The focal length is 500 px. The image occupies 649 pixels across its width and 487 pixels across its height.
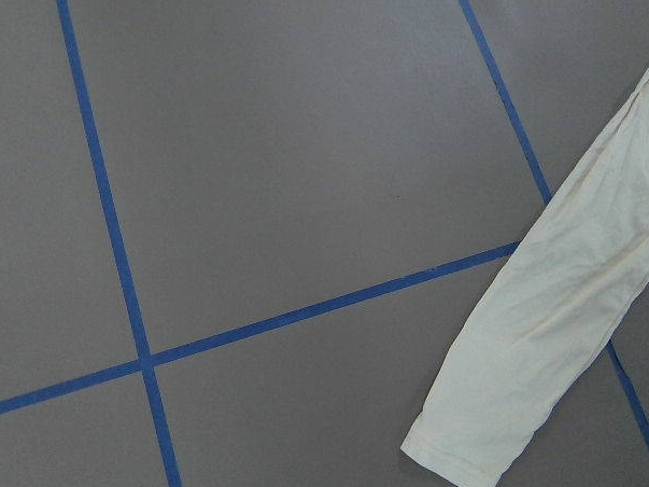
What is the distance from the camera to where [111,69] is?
1.562ft

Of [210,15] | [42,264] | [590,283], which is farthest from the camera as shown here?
[210,15]

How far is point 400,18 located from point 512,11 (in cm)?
12.5

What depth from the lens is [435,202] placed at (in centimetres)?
47.7

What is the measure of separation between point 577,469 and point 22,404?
0.469m

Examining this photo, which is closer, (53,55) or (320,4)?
(53,55)

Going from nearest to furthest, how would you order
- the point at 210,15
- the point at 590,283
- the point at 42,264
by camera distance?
1. the point at 42,264
2. the point at 590,283
3. the point at 210,15

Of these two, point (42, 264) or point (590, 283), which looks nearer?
point (42, 264)

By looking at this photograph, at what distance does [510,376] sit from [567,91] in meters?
0.300

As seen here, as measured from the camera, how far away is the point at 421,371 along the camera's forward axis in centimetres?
43.9

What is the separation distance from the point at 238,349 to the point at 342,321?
93 millimetres

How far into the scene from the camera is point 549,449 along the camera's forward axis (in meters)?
0.434

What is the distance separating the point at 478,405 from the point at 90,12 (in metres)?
0.517

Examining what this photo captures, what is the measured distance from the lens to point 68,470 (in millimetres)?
395

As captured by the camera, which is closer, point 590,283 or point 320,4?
point 590,283

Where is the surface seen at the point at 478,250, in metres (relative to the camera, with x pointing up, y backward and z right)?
(-0.007, -0.470, 0.144)

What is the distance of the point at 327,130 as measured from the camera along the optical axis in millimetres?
483

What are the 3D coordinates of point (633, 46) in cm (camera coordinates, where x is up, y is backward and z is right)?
(21.3, -54.0, 33.5)

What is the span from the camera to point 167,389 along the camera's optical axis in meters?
0.416

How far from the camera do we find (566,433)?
0.439 m

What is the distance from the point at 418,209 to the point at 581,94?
222 millimetres

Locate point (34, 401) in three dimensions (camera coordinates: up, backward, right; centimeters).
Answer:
(-12.8, -40.4, -23.5)

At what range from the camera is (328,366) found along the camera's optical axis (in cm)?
43.3
